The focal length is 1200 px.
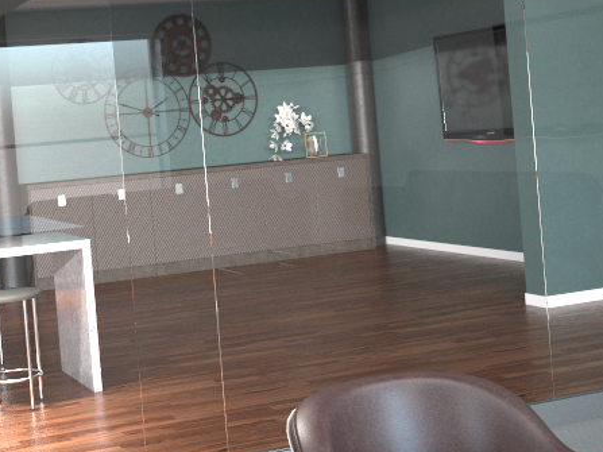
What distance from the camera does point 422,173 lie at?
4202 mm

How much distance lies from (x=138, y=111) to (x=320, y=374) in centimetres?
108

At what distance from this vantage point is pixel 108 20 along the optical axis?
3.69 metres

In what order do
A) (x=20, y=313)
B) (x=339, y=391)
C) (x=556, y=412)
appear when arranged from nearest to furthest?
(x=339, y=391) < (x=20, y=313) < (x=556, y=412)

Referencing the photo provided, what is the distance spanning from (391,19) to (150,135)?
3.16 feet

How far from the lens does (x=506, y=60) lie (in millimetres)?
4329

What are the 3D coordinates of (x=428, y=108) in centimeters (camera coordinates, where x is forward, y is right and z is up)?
(420, 44, 41)

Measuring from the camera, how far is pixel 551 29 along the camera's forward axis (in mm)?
4403

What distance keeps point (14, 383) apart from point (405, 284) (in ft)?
4.54

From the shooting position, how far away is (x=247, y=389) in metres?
3.96

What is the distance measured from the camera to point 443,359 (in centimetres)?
427

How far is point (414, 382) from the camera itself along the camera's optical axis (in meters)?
1.94

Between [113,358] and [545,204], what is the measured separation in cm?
169

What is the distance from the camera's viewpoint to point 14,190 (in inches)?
141

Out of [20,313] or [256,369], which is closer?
[20,313]

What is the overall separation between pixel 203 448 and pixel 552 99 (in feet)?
5.82

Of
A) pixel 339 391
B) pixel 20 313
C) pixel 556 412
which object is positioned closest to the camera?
pixel 339 391

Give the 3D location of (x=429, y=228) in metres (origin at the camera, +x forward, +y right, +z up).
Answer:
(4.22, 0.44, -0.01)

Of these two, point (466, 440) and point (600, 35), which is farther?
point (600, 35)

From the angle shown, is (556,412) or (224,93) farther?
(556,412)

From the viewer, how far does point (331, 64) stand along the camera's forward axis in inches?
159

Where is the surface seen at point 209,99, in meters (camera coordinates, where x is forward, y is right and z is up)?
(3.85, -0.30, 0.41)

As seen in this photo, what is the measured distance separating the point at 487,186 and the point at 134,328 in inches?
54.4
